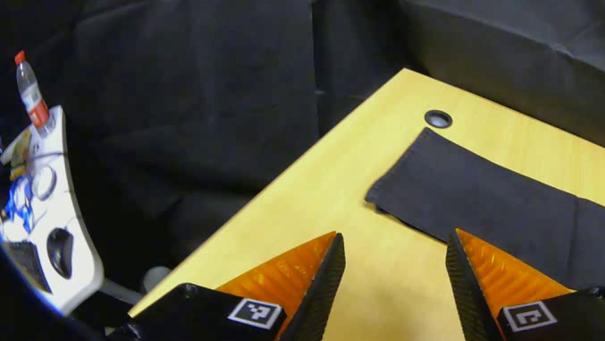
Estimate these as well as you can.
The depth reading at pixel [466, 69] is 47 cm.
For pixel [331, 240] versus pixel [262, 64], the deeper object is pixel [262, 64].
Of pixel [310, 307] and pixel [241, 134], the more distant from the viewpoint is pixel [241, 134].
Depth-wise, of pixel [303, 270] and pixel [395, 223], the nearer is pixel [303, 270].
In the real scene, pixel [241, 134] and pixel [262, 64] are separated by 23 cm, point to point.
